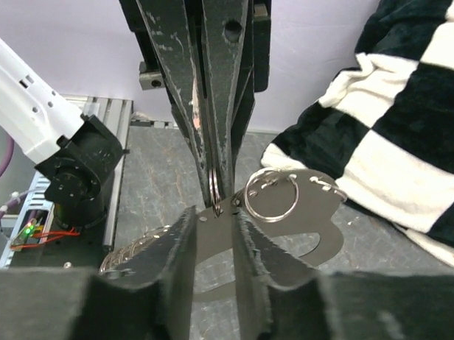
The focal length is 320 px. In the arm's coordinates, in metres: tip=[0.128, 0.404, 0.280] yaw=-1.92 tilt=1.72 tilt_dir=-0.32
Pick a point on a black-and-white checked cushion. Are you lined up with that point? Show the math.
Black-and-white checked cushion: at (415, 128)
Going straight down, the gripper lands at: (208, 233)
Error right in the picture ≈ 0.322 m
Error up in the picture ≈ 0.300 m
Picture right, in the arm's axes = (cos(yaw), sin(yaw)) = (cos(-1.92), sin(-1.92)) = (-0.342, -0.940)
Picture up, in the arm's axes = (-sin(yaw), cos(yaw)) = (0.940, -0.342)
Move = error right × picture right + error up × picture up = 0.322 × (-0.342, -0.940) + 0.300 × (0.940, -0.342) = (0.172, -0.405) m
New position = tip + move = (0.128, 0.404) + (0.172, -0.405) = (0.300, -0.001) m
Distance to move = √(0.172² + (-0.405)²) = 0.440 m
Lined up (within 0.02 m)? 0.440 ≥ 0.02, so no
